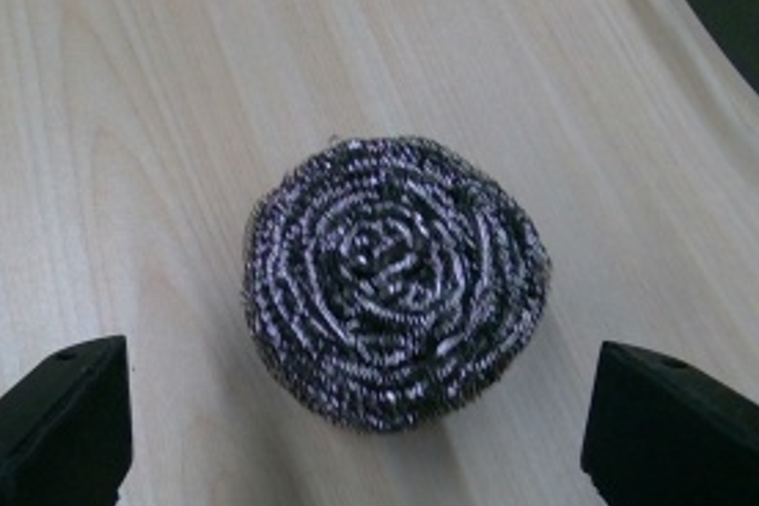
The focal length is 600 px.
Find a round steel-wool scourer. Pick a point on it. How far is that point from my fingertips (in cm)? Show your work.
Where the fingertips would meet: at (346, 359), depth ≈ 11.2 cm
Round steel-wool scourer: at (397, 279), depth ≈ 10.9 cm
Ahead = object depth − fingertip depth = 10.9 − 11.2 = -0.3 cm
Right of the fingertips ≈ 0.9 cm
Down from the fingertips ≈ -1.5 cm
Straight-line distance = √(ahead² + right² + down²) = √((-0.3)² + 0.9² + (-1.5)²) = 1.8 cm
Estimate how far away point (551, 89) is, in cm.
16.0
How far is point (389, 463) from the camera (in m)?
0.14
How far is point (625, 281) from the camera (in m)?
0.15
